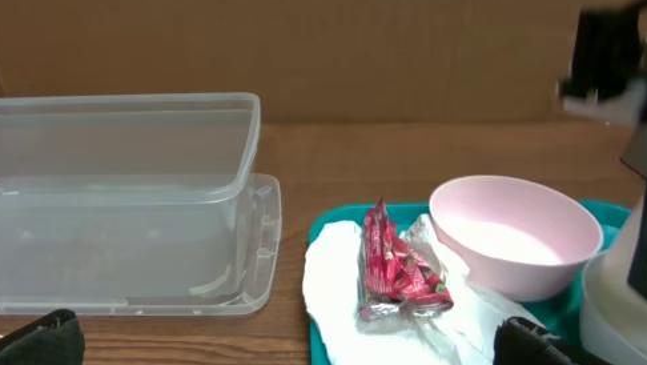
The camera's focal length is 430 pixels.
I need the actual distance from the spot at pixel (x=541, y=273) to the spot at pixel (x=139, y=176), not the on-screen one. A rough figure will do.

39 centimetres.

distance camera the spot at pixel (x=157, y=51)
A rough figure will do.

57 centimetres.

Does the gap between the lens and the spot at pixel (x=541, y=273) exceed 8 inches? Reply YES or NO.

YES.

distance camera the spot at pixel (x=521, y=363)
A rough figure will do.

9 centimetres.

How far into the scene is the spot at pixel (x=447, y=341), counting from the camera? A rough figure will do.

27 centimetres.

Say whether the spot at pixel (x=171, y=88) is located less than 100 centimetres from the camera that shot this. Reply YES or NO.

YES.

